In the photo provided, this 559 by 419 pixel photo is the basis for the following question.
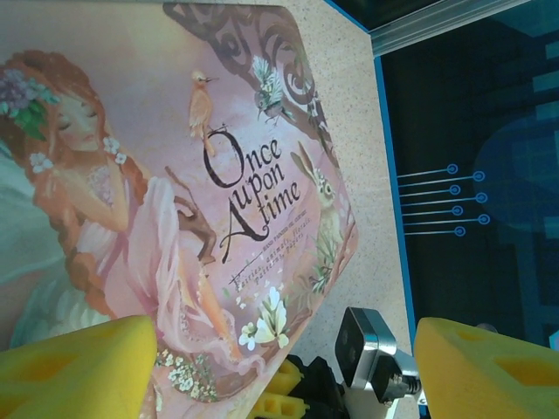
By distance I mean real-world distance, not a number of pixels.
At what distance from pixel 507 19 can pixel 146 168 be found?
62.8cm

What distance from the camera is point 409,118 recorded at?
62.6 centimetres

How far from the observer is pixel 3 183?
0.09 meters

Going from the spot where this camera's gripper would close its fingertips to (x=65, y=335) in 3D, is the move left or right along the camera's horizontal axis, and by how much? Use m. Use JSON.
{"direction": "left", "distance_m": 0.051}

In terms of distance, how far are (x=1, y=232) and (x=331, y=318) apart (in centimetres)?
35.0

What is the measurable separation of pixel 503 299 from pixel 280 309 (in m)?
0.55

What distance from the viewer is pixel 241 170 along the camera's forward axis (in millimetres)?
169

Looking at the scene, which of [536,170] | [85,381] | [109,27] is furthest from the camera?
[536,170]

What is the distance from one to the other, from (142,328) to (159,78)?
3.81 inches

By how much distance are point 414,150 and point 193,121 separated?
22.17 inches

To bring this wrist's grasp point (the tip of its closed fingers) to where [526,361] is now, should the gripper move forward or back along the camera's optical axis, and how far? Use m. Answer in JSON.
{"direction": "back", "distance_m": 0.023}

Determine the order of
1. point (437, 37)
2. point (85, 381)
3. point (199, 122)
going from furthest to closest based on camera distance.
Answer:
1. point (437, 37)
2. point (199, 122)
3. point (85, 381)

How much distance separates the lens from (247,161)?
17.4cm

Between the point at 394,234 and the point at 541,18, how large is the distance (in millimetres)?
385

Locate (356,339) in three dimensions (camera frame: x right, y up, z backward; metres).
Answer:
(0.051, -0.086, -0.224)

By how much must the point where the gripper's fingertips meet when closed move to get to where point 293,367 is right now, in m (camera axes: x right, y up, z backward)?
(0.009, -0.081, -0.153)

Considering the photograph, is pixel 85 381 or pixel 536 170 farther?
pixel 536 170

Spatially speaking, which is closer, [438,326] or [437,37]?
[438,326]

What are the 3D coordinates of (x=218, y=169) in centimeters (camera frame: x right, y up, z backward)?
(-2.8, 1.8, -15.7)

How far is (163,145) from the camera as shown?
134mm

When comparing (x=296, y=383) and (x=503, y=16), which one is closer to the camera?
(x=296, y=383)

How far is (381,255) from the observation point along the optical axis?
20.86 inches

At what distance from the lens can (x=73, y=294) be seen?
103 mm

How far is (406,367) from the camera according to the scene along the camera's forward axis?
0.674 feet

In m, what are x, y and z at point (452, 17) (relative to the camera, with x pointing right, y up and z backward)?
(0.280, 0.312, -0.545)

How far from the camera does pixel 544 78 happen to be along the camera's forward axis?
0.50m

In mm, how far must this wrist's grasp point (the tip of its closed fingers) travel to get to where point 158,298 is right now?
57
